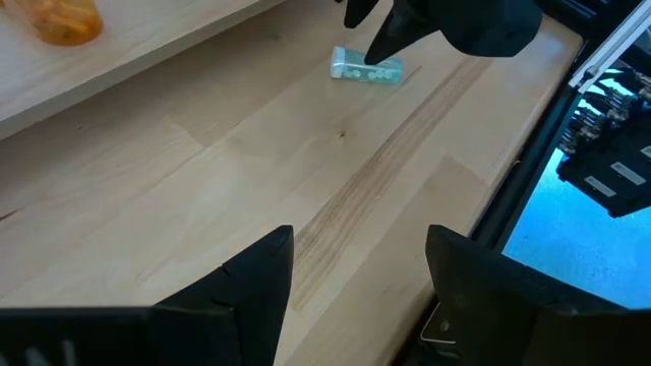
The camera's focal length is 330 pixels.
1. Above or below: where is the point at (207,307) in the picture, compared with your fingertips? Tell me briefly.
The point at (207,307) appears below the fingertips in the picture.
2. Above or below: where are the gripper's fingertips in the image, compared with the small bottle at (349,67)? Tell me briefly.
In the image, the gripper's fingertips are below the small bottle at (349,67).
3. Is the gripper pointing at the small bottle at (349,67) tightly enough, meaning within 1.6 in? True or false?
false
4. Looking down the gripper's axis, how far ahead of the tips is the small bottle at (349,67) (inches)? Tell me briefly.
8.3 in or so.
